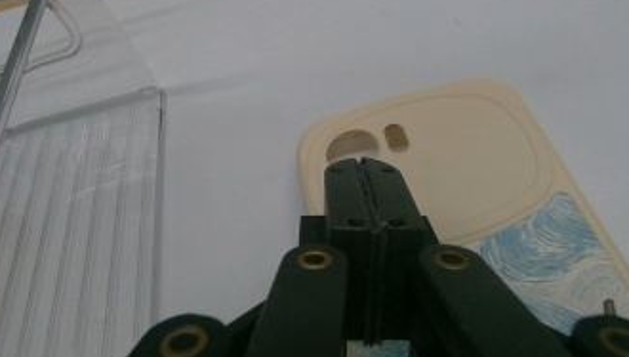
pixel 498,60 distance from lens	0.17 m
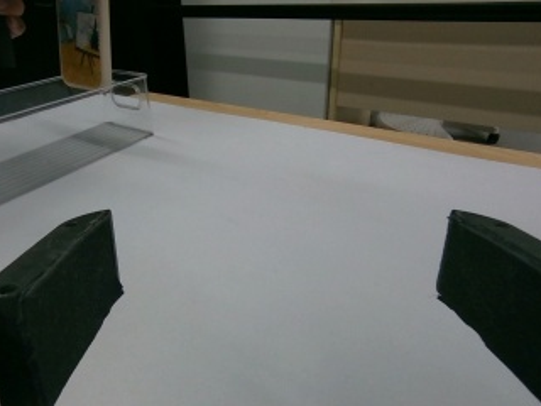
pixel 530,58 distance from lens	1.18 m
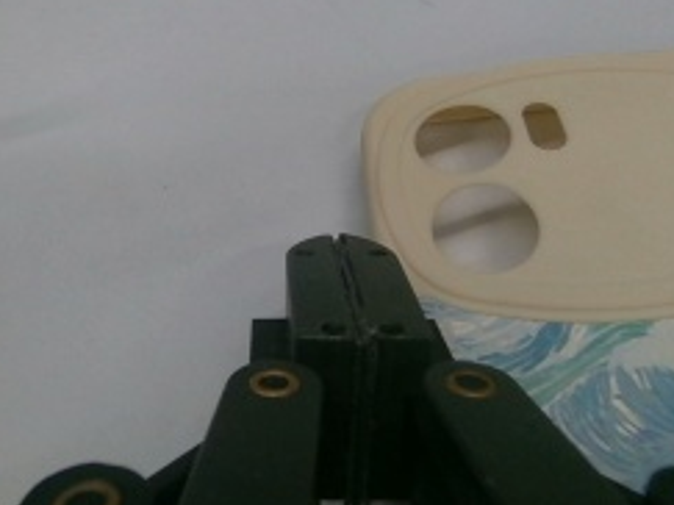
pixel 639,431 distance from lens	0.08 m
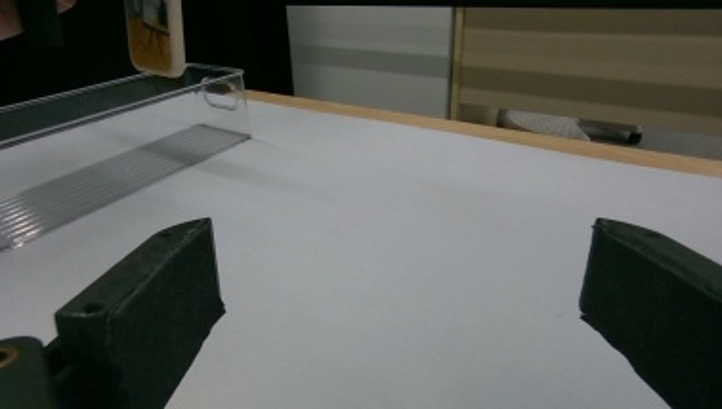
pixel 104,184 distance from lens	0.37 m
